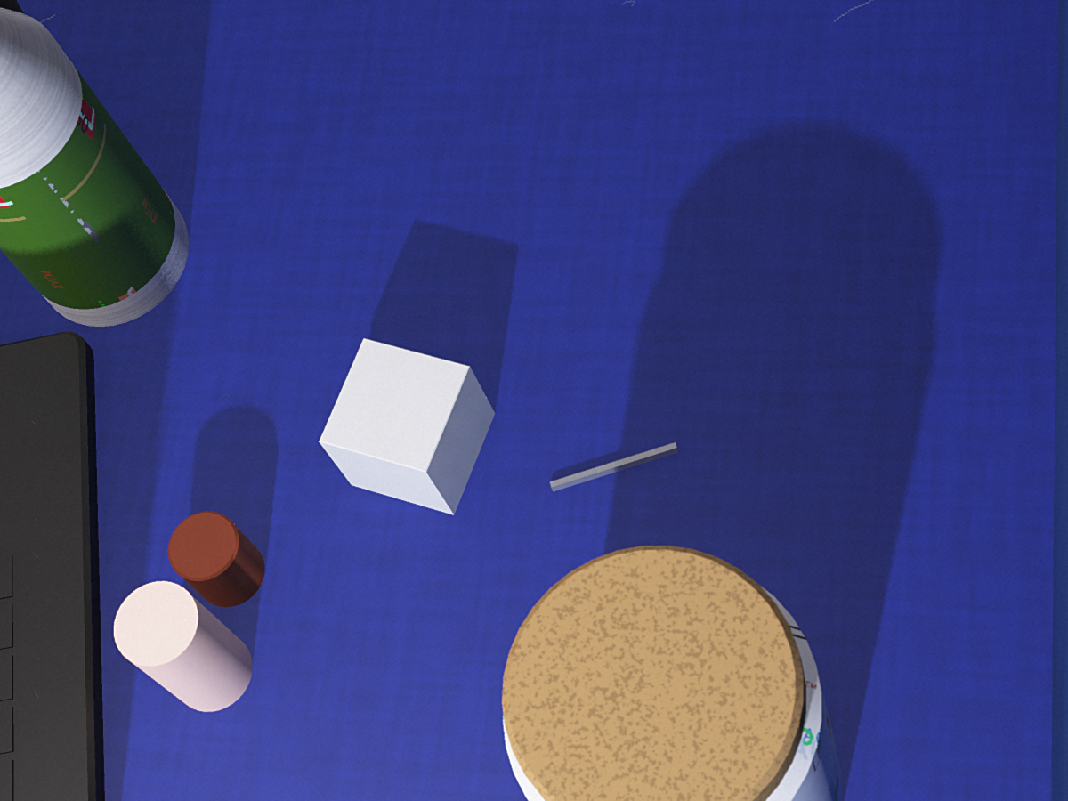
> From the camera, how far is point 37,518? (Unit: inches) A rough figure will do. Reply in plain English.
The estimated depth of point 37,518 from the camera is 28 inches.
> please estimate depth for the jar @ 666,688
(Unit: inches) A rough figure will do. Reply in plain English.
Along the camera's viewing axis, the jar @ 666,688 is 21 inches out.
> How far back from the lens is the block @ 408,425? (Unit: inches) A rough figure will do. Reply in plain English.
The block @ 408,425 lies at roughly 27 inches from the camera.
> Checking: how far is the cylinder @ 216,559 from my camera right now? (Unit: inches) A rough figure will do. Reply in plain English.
In this image, the depth of the cylinder @ 216,559 is roughly 27 inches.
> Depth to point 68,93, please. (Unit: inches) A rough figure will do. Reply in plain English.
From where the picture was taken, point 68,93 is about 26 inches away.
